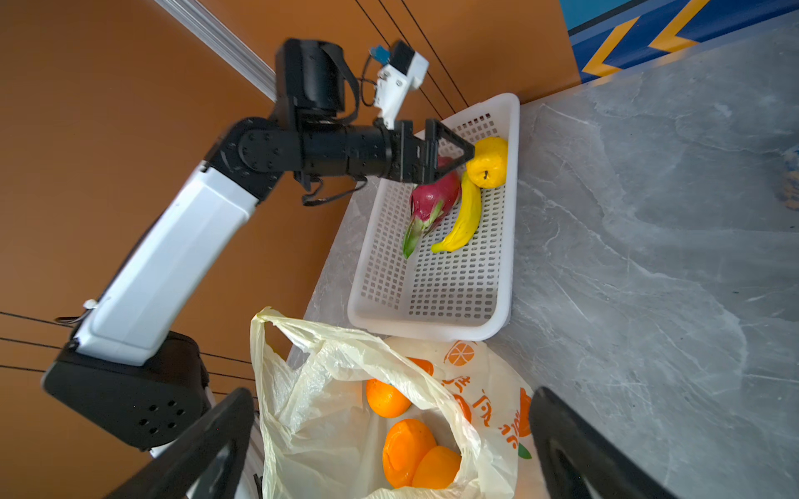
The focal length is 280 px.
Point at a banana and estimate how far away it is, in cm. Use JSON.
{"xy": [467, 222], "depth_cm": 45.4}
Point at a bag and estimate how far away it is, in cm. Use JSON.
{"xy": [323, 430], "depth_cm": 37.7}
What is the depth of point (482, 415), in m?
0.252
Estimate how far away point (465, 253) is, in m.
0.469
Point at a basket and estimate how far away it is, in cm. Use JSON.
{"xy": [434, 297], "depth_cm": 47.9}
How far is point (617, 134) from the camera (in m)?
0.391
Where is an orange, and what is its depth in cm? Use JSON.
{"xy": [409, 439], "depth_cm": 35.7}
